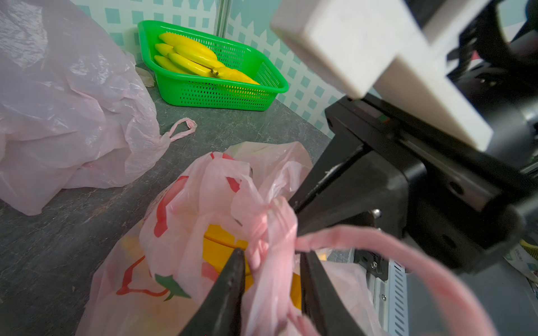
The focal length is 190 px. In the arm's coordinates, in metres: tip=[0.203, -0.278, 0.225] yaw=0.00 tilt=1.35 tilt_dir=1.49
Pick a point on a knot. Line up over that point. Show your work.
Knot: pixel (267, 230)
Where the gripper would land: (271, 269)
Gap right in the image ≈ -0.009 m
Gap up in the image ≈ 0.008 m
Image right, in the arm's axes = (cos(yaw), sin(yaw)) = (cos(0.00), sin(0.00)) = (1.000, 0.000)
Image up, in the arm's axes = (-sin(yaw), cos(yaw)) = (0.000, 1.000)
Move = gap right · image right + gap up · image up = -0.009 · (1.000, 0.000) + 0.008 · (0.000, 1.000) = (-0.009, 0.008) m
New position = tip + move = (0.203, -0.278) + (-0.009, 0.008) = (0.194, -0.270) m
Distance to move = √((-0.009)² + 0.008²) = 0.012 m
Lined up before the move (within 0.02 m)? 0.012 < 0.02, so yes
